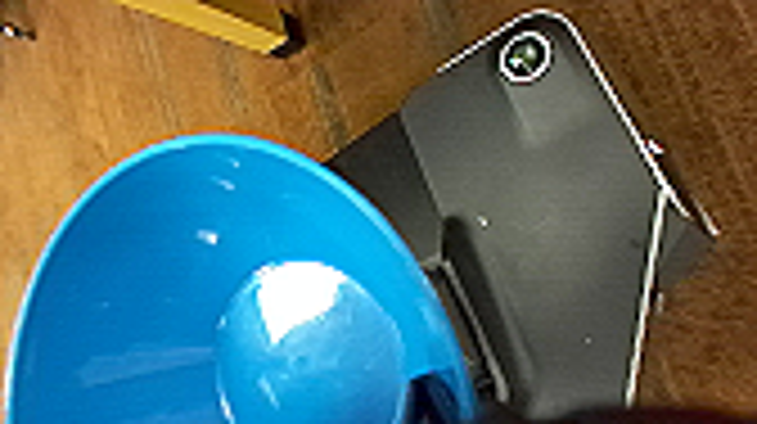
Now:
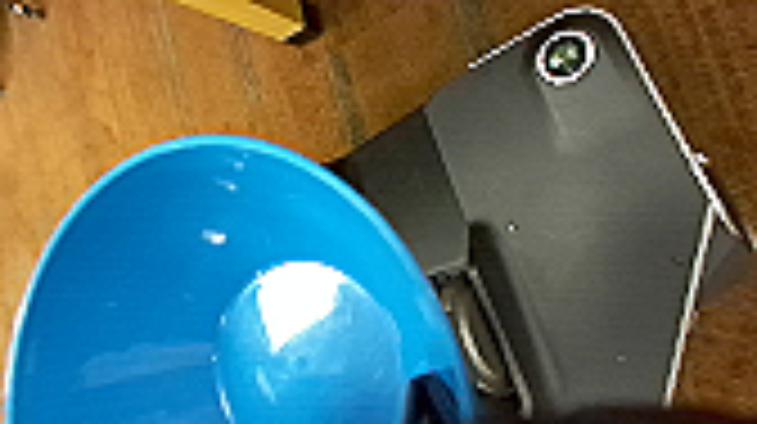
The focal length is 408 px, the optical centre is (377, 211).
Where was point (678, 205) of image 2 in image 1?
[633, 192]
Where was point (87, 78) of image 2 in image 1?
[78, 97]
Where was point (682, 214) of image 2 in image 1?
[638, 200]
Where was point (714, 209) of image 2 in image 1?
[665, 194]
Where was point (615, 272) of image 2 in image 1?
[579, 259]
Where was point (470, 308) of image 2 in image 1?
[448, 302]
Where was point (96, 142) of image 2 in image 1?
[87, 159]
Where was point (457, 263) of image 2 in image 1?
[434, 259]
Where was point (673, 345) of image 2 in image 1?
[635, 323]
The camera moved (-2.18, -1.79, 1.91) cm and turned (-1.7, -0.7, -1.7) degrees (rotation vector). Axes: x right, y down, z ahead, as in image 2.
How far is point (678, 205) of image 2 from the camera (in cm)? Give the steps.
Same point in image 1: (633, 192)
Lens distortion: small
Without the rotation = (633, 192) rotated by (1.7, 0.7, 1.7) degrees = (641, 187)
Shift in x = 641 - 678 = -37 px
Pixels from centre = 641 - 377 = 264 px
Depth = (focal length * move right - pixels from centre * move ahead) / shift = (408 * (-2.18) - 264 * 1.91) / (-37) = (-889.44 - 504.24) / (-37) = -1393.68 / (-37) = 37.7 cm
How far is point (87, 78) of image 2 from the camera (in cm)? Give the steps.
Same point in image 1: (78, 97)
Lens distortion: small
Without the rotation = (78, 97) rotated by (1.7, 0.7, 1.7) degrees = (87, 76)
Shift in y = 76 - 78 = -2 px, too small to triangulate
Estimated depth: about 176.9 cm
